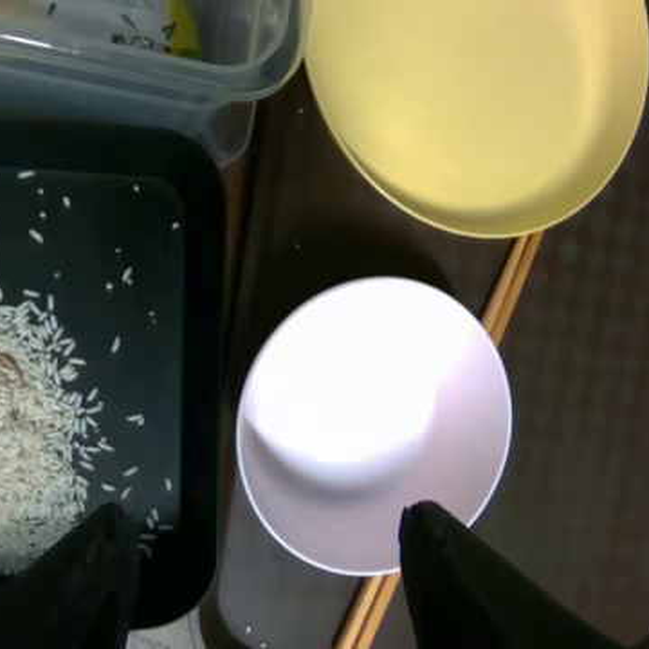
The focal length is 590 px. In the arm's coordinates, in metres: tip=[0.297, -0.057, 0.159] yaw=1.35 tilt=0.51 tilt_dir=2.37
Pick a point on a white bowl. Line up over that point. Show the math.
White bowl: pixel (374, 420)
Spot straight below the gripper: (152, 394)
Offset right in the picture ≈ 0.104 m
Offset up in the picture ≈ -0.016 m
Picture right, in the arm's axes = (cos(yaw), sin(yaw)) = (cos(1.35), sin(1.35)) = (0.219, 0.976)
Picture up, in the arm's axes = (-sin(yaw), cos(yaw)) = (-0.976, 0.219)
Move = offset right · picture right + offset up · picture up = 0.104 · (0.219, 0.976) + (-0.016) · (-0.976, 0.219) = (0.038, 0.098) m
Target = tip + move = (0.297, -0.057) + (0.038, 0.098) = (0.335, 0.041) m
Length of the move = √(0.038² + 0.098²) = 0.105 m
Lined up already (within 0.02 m)? 0.105 ≥ 0.02, so no
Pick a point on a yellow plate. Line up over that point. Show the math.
Yellow plate: pixel (482, 91)
Spot straight below the gripper: (152, 394)
Offset right in the picture ≈ 0.159 m
Offset up in the picture ≈ 0.146 m
Picture right, in the arm's axes = (cos(yaw), sin(yaw)) = (cos(1.35), sin(1.35)) = (0.219, 0.976)
Picture up, in the arm's axes = (-sin(yaw), cos(yaw)) = (-0.976, 0.219)
Move = offset right · picture right + offset up · picture up = 0.159 · (0.219, 0.976) + 0.146 · (-0.976, 0.219) = (-0.108, 0.187) m
Target = tip + move = (0.297, -0.057) + (-0.108, 0.187) = (0.189, 0.130) m
Length of the move = √((-0.108)² + 0.187²) = 0.216 m
Lined up already (within 0.02 m)? 0.216 ≥ 0.02, so no
